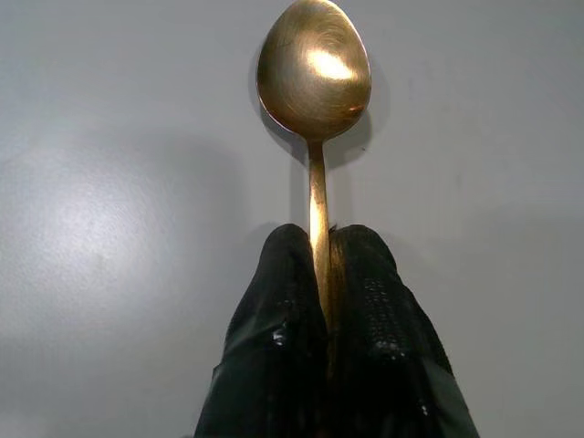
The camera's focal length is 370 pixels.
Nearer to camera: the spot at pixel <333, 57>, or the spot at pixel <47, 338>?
The spot at pixel <47, 338>
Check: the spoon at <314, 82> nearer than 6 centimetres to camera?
No
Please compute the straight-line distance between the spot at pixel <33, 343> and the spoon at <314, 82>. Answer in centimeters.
10 centimetres
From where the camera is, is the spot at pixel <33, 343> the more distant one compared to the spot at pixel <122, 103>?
No
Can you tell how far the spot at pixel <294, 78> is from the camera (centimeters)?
11 centimetres
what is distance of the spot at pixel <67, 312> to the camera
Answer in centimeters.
10 centimetres
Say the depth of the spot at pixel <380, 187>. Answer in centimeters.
12 centimetres
